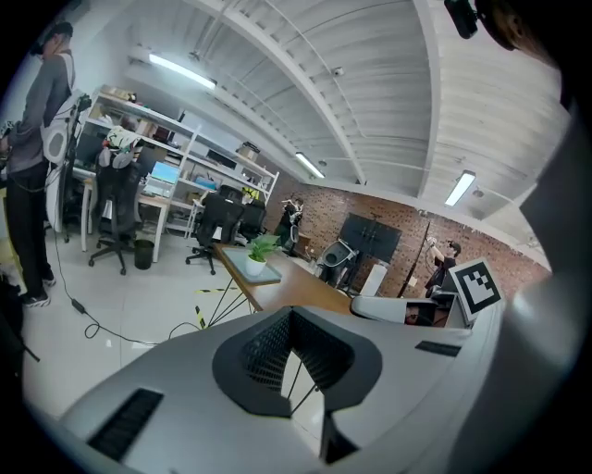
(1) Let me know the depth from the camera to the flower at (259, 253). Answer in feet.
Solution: 2.1
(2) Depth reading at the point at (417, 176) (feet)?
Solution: 7.4
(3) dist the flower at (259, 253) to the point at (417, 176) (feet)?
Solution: 11.4
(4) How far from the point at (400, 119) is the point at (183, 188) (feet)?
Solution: 12.8
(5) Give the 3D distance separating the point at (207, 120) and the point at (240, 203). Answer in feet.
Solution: 9.2
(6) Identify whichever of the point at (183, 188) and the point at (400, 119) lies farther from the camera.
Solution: point at (183, 188)
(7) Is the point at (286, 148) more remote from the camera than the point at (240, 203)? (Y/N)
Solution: Y
